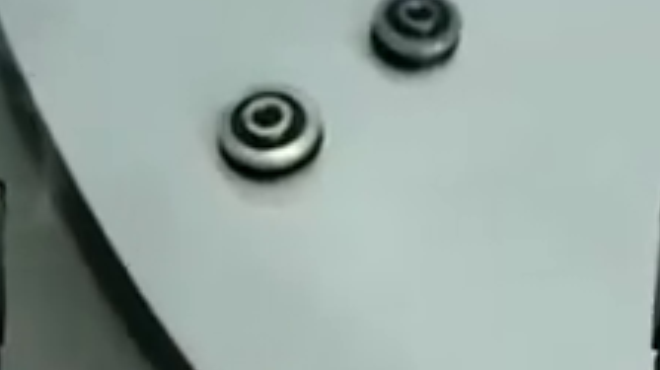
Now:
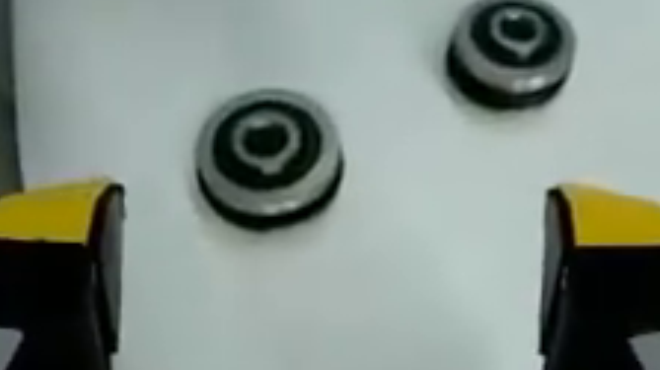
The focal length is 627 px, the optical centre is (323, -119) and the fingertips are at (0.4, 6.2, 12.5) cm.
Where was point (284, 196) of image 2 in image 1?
[285, 153]
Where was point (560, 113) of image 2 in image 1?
[458, 69]
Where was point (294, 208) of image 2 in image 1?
[293, 162]
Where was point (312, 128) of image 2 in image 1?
[296, 105]
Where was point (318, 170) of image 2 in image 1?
[306, 133]
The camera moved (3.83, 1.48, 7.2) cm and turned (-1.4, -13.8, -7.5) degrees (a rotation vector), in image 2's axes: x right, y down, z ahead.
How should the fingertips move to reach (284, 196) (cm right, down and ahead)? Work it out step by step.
Same point in image 1: (285, 153)
Lens distortion: large, but it has little effect on this depth
With the camera's turn undone = (285, 153) rotated by (1.4, 13.8, 7.5) degrees = (402, 140)
Shift in x = 402 − 284 = 118 px
Pixels from centre = 402 − 323 = 79 px
Depth = (focal length × move right − pixels from centre × move ahead) / shift = (627 × 3.83 − 79 × 7.2) / 118 = (2401.41 − 568.8) / 118 = 1832.61 / 118 = 15.5 cm
Right of the camera ≈ -1.1 cm
Down from the camera ≈ 8.5 cm
Offset = (right, down, depth) − fingertips = (-1.1, 8.5, 15.5) − (0.4, 6.2, 12.5) = (-1.5, 2.3, 3.0) cm
Between the fingers? no
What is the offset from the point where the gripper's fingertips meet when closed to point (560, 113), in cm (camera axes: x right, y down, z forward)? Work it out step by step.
Same point in image 1: (458, 69)
Lens distortion: too large to triangulate
Estimated depth ≈ 18.9 cm
Right of the camera ≈ 7.9 cm
Down from the camera ≈ 7.8 cm
Offset = (right, down, depth) − fingertips = (7.9, 7.8, 18.9) − (0.4, 6.2, 12.5) = (7.5, 1.6, 6.4) cm
Between the fingers? no
